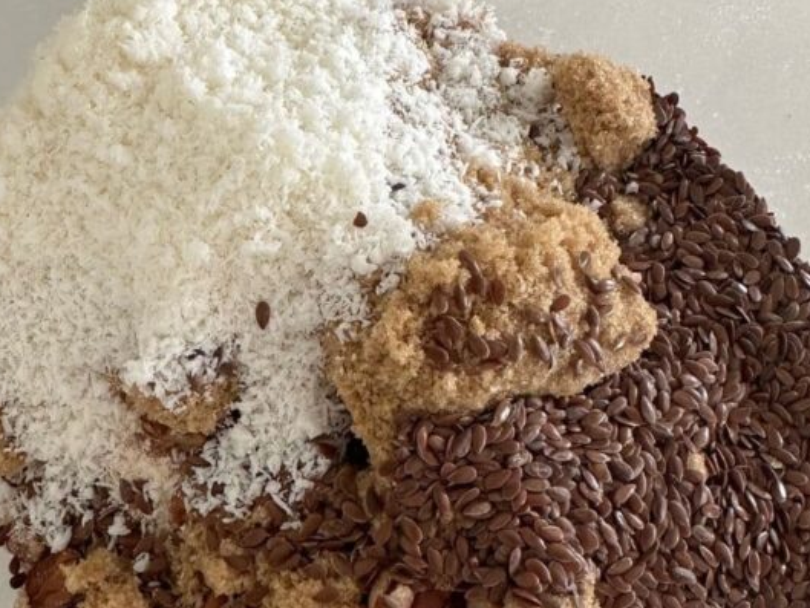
how long is the brown sugar located at <493, 319>
2.0 inches
Determine the distance from the brown sugar located at <493, 319> to the dry ingredient mound located at <386, 409>.
0.9 inches
